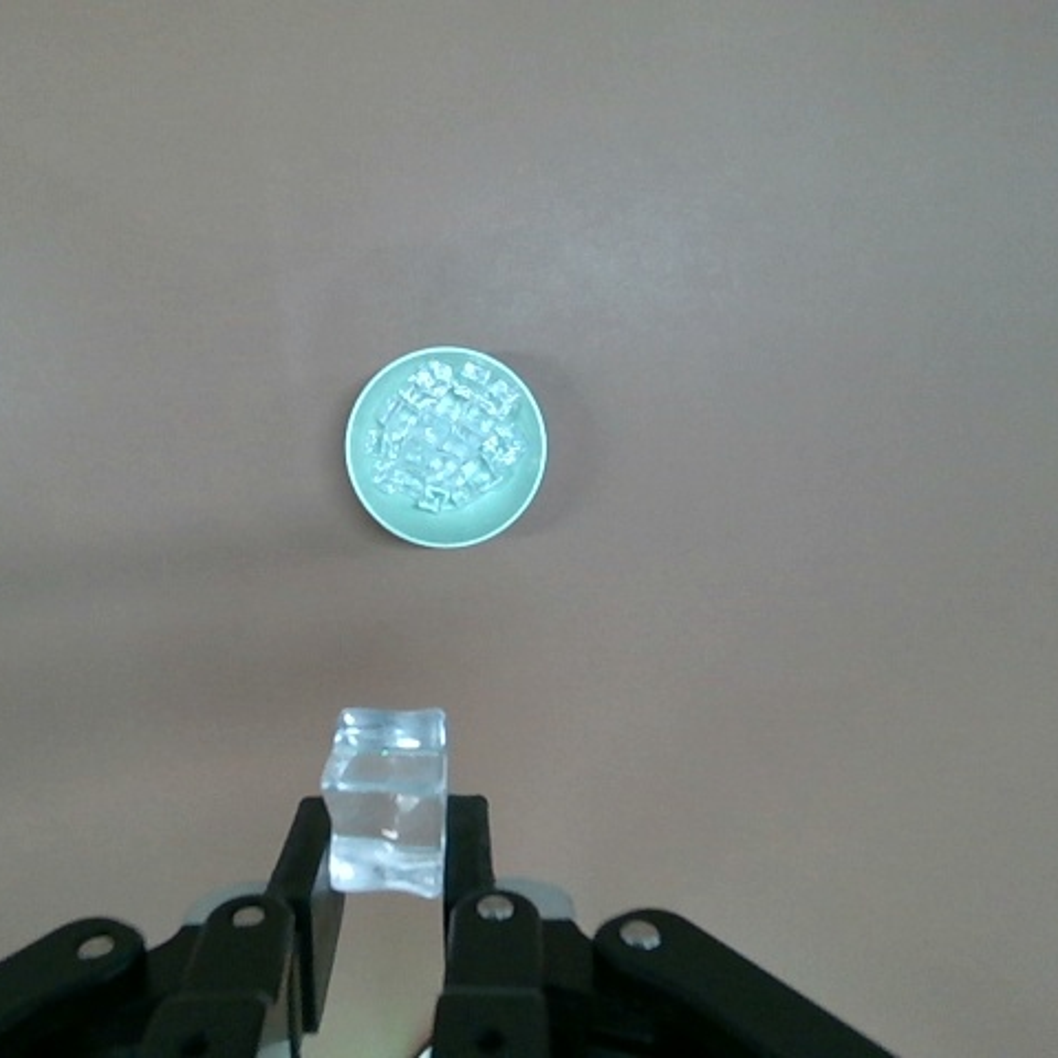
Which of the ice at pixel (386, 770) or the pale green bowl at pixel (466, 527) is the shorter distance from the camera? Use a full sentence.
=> Checking the ice at pixel (386, 770) against the pale green bowl at pixel (466, 527), the one with less depth is the ice.
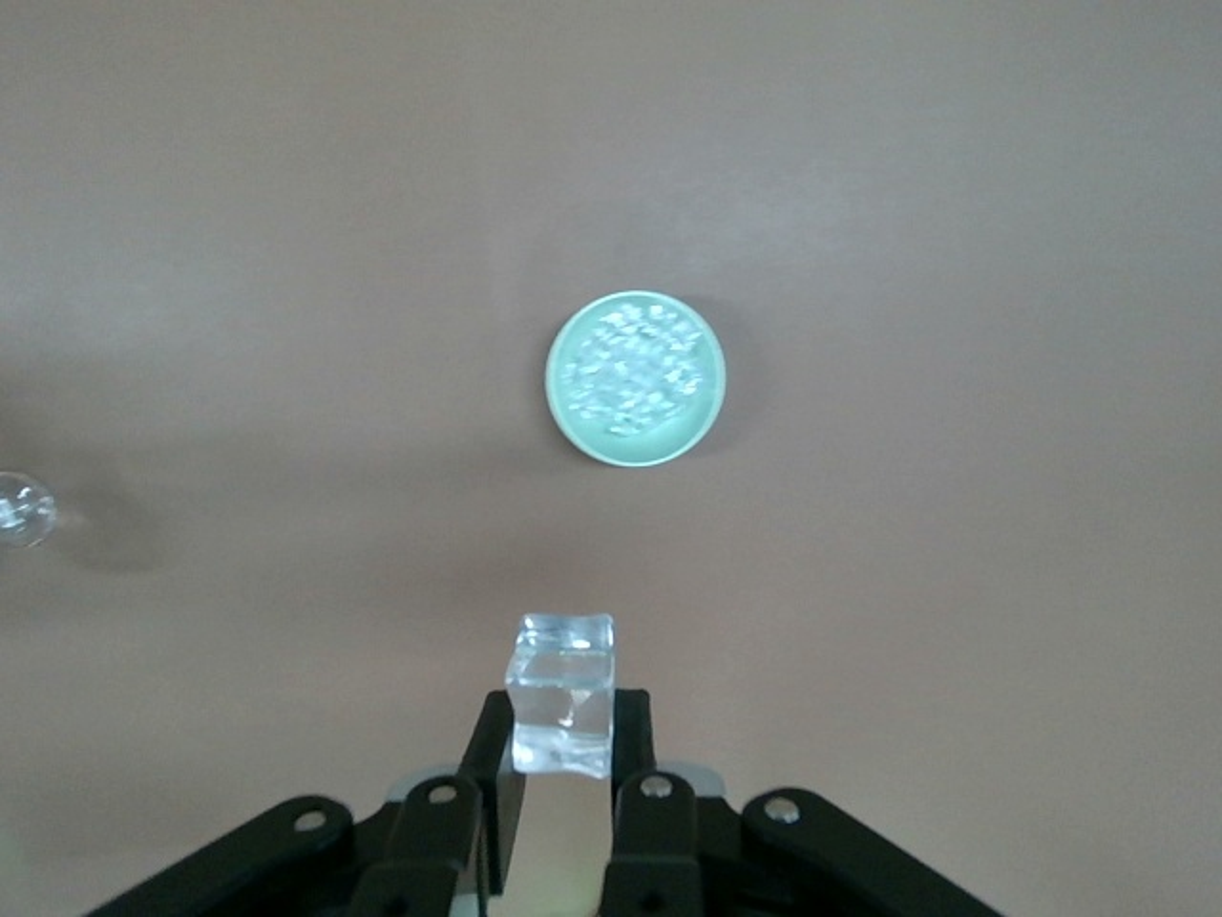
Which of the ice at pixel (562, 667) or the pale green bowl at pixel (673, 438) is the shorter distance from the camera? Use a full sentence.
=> Checking the ice at pixel (562, 667) against the pale green bowl at pixel (673, 438), the one with less depth is the ice.
